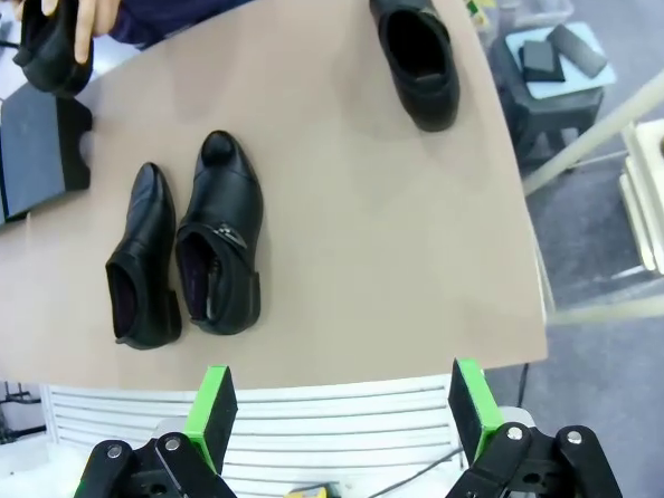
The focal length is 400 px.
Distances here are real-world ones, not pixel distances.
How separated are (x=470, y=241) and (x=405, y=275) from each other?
0.086 meters

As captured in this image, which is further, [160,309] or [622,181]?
[622,181]

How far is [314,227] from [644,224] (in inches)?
33.11

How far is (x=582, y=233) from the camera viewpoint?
1.187 metres

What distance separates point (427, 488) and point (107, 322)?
1.888ft

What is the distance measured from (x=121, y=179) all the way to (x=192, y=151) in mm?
154

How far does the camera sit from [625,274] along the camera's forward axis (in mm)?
1125

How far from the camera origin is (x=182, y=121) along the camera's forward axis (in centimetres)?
58.7

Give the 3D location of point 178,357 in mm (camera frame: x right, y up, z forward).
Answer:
(-224, -158, 549)

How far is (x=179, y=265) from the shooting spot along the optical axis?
0.461m

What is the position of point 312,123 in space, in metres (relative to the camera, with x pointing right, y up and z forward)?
(-0.026, 0.167, 0.522)

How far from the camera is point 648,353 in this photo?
1.067 metres

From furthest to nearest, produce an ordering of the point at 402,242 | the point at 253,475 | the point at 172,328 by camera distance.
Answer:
the point at 253,475, the point at 172,328, the point at 402,242

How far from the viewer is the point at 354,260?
19.25 inches

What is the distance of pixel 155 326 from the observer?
49.1cm

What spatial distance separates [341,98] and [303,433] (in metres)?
0.521

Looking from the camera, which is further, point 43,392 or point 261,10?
point 43,392

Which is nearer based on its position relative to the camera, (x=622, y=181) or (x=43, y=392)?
(x=43, y=392)

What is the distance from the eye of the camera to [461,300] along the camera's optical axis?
0.449m

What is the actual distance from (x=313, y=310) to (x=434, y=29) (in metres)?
0.364

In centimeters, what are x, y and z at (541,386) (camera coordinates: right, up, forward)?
(69.2, -45.4, 116.4)

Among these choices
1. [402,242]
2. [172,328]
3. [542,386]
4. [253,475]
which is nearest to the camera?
[402,242]

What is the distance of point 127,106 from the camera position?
2.065ft
